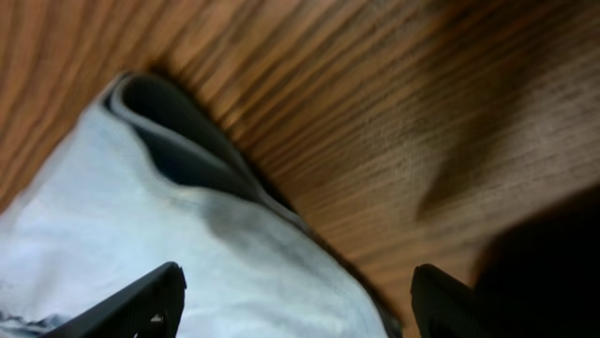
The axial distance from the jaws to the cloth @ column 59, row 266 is 10.1 centimeters.
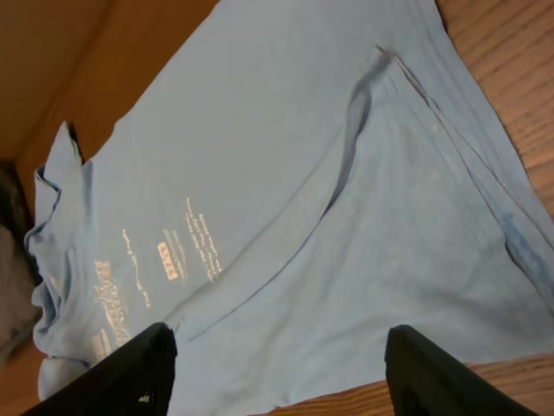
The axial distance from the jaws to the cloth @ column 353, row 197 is 17.2 centimeters.
